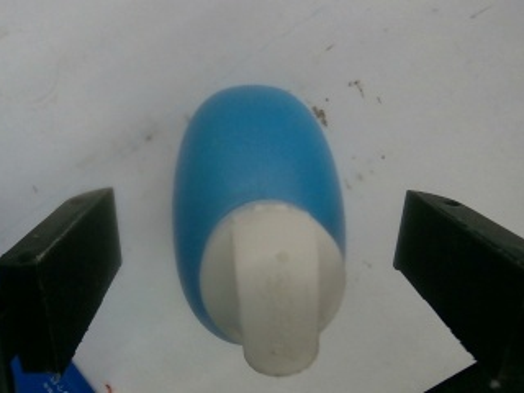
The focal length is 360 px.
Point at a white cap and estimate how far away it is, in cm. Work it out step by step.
Location: (274, 287)
Edge pixels: (220, 221), (320, 334)
Size in pixels = sqrt((320 - 220)**2 + (334 - 221)**2) = 151 px
True size ~ 3.2 cm
Distance from the camera = focal length * true size / size in pixels = 360 * 3.2 / 151 = 7.6 cm
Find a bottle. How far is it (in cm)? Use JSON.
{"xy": [256, 164], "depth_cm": 9.6}
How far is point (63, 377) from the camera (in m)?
0.26
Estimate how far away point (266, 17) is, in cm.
24.6
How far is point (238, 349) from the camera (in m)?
0.28
